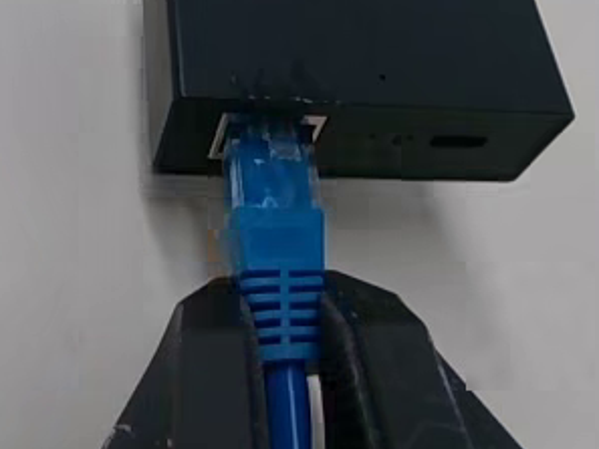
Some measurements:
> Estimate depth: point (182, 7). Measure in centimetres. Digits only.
10.0
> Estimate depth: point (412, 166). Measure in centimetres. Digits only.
11.9
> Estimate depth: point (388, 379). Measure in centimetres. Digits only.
7.2
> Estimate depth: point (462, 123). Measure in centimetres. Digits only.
11.2
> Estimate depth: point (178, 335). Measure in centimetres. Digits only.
7.6
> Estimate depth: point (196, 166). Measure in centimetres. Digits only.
10.7
